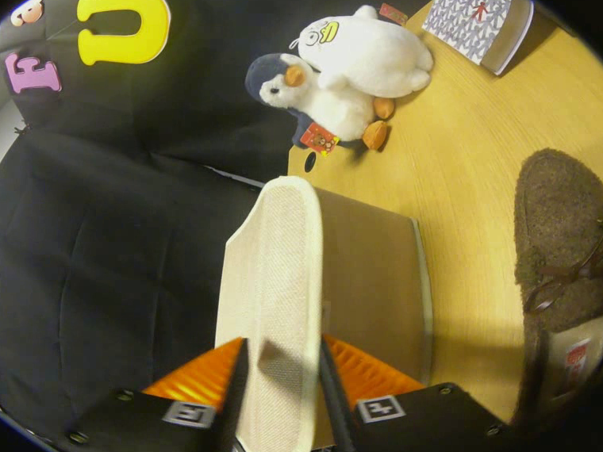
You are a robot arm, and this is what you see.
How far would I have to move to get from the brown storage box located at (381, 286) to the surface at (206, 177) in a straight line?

Best guess: 93.8 centimetres.

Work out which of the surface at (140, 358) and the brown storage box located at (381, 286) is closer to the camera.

It's the brown storage box located at (381, 286).

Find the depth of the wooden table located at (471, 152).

The wooden table located at (471, 152) sits about 22.5 centimetres away.

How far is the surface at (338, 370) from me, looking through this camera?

The camera is 9.8 centimetres from the surface at (338, 370).

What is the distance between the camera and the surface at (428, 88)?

It's 28.5 centimetres away.

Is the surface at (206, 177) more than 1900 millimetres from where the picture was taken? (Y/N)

N

